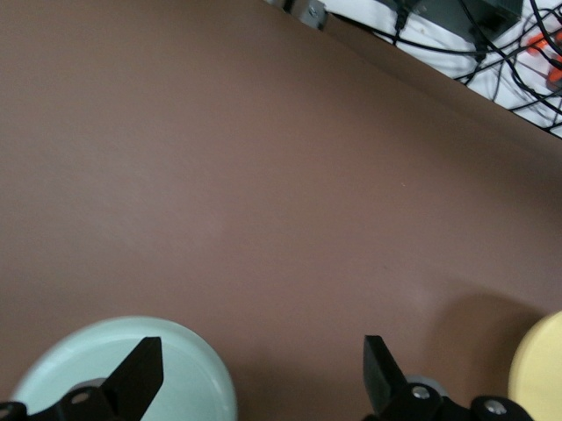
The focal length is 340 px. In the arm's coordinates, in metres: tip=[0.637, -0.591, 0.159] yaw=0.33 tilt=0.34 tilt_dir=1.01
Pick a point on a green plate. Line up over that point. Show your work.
Green plate: pixel (189, 381)
Where the gripper would land: (227, 300)
Gap right in the picture ≈ -0.035 m
Gap up in the picture ≈ -0.064 m
Picture right, in the arm's axes = (cos(yaw), sin(yaw)) = (cos(0.33), sin(0.33)) = (0.946, 0.324)
Picture up, in the arm's axes = (-sin(yaw), cos(yaw)) = (-0.324, 0.946)
Move = gap right × picture right + gap up × picture up = -0.035 × (0.946, 0.324) + (-0.064) × (-0.324, 0.946) = (-0.012, -0.072) m
New position = tip + move = (0.637, -0.591) + (-0.012, -0.072) = (0.625, -0.663) m
Length of the move = √((-0.012)² + (-0.072)²) = 0.073 m
Lined up to begin with (within 0.02 m)? 0.073 ≥ 0.02, so no
